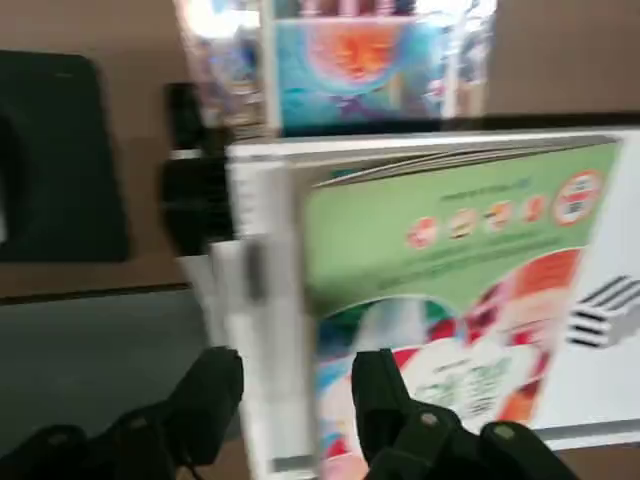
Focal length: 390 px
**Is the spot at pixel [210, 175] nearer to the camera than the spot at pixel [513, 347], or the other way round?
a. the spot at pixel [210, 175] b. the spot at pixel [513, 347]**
a. the spot at pixel [210, 175]

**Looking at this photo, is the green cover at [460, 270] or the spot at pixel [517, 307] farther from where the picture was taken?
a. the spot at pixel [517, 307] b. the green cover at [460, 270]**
a. the spot at pixel [517, 307]

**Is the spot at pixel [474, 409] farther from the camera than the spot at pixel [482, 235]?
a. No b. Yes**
b. Yes

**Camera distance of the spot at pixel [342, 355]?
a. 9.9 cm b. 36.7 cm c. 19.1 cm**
c. 19.1 cm

